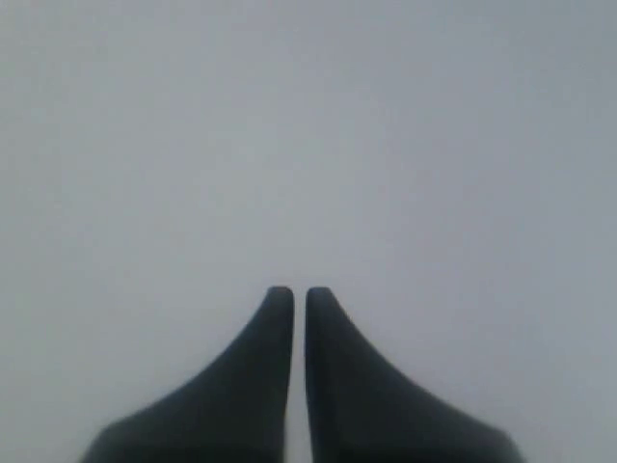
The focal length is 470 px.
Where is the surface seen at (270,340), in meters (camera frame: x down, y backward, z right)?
(0.024, -0.087, -0.007)

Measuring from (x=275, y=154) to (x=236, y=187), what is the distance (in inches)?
1.02

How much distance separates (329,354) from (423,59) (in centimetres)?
19.9

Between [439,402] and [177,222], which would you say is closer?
[439,402]

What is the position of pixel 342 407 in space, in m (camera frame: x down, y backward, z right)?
(0.026, -0.064, 0.005)

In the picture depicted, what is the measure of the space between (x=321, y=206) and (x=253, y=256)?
43 mm

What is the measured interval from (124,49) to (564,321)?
0.261 metres

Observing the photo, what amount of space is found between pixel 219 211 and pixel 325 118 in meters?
0.072

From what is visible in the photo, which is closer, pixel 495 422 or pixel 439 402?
pixel 439 402

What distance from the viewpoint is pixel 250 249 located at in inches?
9.46

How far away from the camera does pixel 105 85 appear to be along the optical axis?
0.243m

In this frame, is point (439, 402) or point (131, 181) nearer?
point (439, 402)

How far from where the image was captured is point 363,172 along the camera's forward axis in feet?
0.794

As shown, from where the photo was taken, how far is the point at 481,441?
5.4 cm

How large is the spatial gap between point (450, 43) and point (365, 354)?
205 millimetres

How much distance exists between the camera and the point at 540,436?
239mm

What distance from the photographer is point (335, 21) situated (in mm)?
244

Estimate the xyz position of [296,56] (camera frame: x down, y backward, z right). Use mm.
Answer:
(-79, -244, -5)

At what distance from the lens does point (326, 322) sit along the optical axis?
95 millimetres

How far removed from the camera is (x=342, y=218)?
0.791 ft

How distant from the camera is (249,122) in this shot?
242mm
